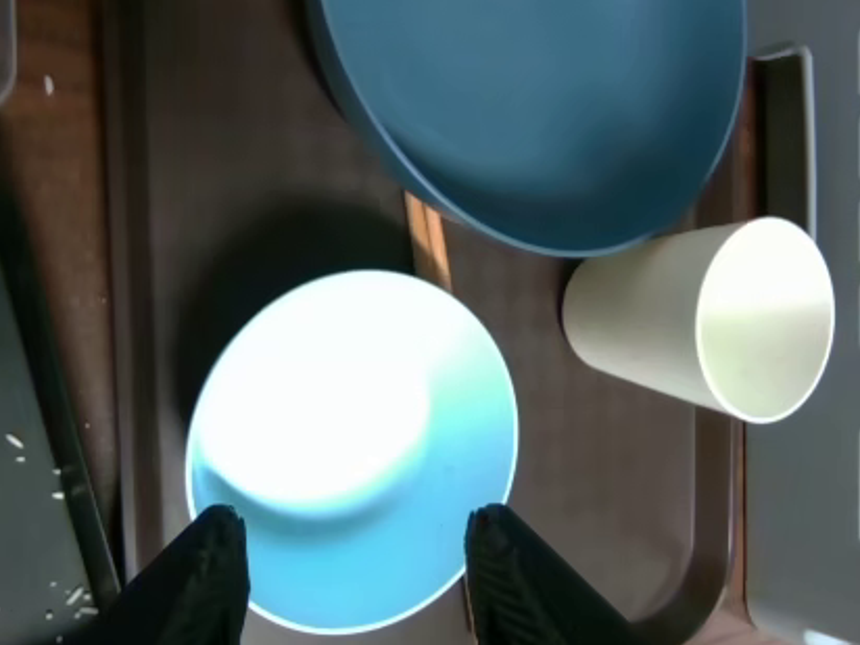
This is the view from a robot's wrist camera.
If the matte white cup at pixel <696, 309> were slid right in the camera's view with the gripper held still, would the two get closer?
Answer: no
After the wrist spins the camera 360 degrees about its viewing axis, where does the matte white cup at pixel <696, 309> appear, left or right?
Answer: right
